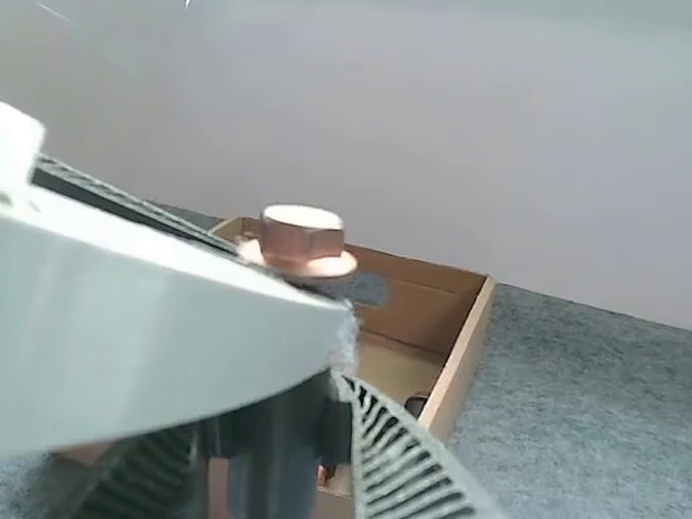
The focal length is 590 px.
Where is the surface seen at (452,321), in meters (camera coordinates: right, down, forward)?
(0.068, 0.039, 0.379)

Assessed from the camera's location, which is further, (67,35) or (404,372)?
(67,35)

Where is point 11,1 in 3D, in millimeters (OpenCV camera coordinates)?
(-319, -245, 561)

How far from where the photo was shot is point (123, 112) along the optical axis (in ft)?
1.84

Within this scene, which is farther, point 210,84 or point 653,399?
point 210,84

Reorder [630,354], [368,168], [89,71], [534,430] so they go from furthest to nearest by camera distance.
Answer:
[89,71] → [368,168] → [630,354] → [534,430]

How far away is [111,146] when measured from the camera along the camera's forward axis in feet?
1.92

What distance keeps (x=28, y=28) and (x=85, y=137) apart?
0.11 meters

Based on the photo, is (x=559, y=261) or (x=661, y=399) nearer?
(x=661, y=399)

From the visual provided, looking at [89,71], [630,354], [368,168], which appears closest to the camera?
[630,354]

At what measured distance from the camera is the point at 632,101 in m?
0.39

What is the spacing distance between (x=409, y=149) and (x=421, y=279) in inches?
5.19

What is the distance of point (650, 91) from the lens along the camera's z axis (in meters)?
0.39

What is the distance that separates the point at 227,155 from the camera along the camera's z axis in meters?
0.54

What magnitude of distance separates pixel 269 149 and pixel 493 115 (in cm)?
19.3

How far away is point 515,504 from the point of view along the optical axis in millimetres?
291

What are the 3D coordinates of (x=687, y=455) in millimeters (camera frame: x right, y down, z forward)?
(185, 106, 326)

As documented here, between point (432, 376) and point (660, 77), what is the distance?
0.24 metres

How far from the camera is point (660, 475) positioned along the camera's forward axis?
0.31m

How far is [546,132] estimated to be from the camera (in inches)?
16.55

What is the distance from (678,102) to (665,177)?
5.0cm

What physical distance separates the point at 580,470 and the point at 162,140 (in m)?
0.44

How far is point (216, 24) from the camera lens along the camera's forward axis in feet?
1.59
